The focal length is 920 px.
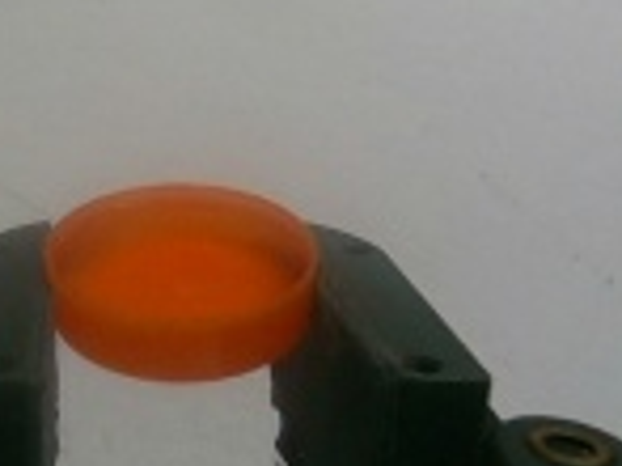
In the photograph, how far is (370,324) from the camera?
0.08 meters

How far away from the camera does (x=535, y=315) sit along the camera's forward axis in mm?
219

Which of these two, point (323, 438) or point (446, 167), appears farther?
point (446, 167)

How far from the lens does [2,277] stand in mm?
88

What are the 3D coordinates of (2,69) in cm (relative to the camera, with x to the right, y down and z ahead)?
(-8.6, -4.6, 24.8)

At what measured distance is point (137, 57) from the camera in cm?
26.4

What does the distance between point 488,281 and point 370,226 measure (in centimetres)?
2.9

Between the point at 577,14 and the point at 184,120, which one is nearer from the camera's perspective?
the point at 184,120

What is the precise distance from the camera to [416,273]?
22.1cm

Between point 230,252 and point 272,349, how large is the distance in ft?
0.06

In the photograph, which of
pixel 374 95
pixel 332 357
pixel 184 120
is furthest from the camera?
pixel 374 95

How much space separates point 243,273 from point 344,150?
5.91 inches

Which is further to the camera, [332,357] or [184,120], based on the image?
[184,120]

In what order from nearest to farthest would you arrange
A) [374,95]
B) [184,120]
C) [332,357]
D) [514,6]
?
[332,357], [184,120], [374,95], [514,6]

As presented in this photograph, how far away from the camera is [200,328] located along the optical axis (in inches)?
3.41

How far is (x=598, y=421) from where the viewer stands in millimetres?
200

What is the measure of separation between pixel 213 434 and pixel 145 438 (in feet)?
0.04

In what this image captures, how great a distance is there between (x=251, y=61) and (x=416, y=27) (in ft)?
0.19

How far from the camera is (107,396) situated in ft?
0.58

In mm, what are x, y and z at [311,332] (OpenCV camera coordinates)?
(0, 10, 92)

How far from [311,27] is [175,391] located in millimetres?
147

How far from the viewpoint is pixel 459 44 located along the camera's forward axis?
0.981ft

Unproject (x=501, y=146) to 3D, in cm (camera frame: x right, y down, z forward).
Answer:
(4.8, -2.3, 26.4)
